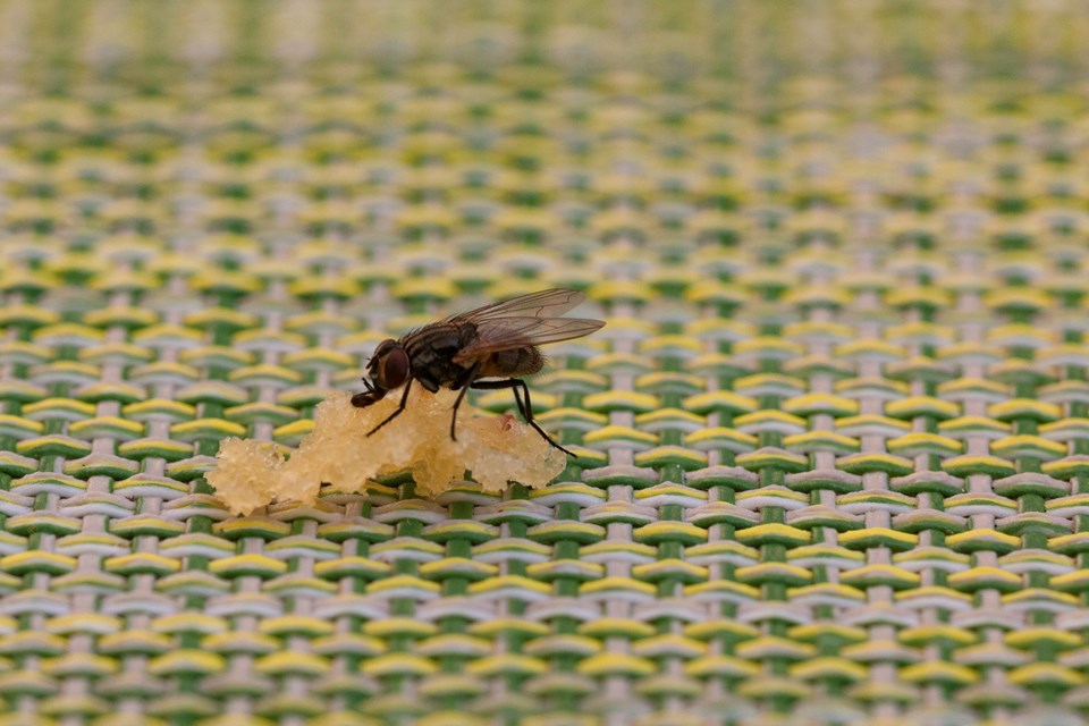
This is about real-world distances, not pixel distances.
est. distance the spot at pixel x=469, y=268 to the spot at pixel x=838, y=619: 0.02 m
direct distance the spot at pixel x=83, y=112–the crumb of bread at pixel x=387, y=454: 0.03 m
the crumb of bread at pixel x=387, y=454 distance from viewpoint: 0.06 m
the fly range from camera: 0.06 m
